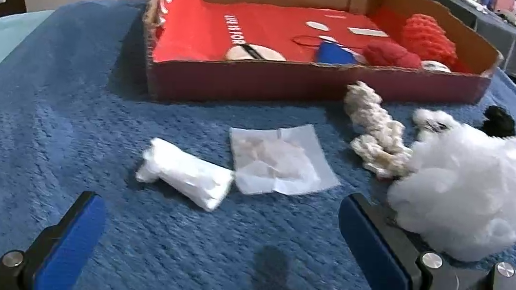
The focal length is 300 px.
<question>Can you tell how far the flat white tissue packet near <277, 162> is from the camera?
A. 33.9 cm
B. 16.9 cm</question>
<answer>B. 16.9 cm</answer>
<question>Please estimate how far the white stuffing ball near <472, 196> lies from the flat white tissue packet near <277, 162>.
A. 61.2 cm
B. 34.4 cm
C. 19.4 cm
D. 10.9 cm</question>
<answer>D. 10.9 cm</answer>
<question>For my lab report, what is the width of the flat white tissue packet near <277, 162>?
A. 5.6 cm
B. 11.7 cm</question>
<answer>A. 5.6 cm</answer>
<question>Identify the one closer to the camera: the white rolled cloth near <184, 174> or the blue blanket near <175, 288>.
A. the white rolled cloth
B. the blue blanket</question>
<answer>B. the blue blanket</answer>
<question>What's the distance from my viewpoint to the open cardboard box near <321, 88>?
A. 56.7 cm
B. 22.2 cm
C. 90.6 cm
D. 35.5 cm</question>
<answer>B. 22.2 cm</answer>
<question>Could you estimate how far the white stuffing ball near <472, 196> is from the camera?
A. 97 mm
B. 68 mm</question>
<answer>A. 97 mm</answer>
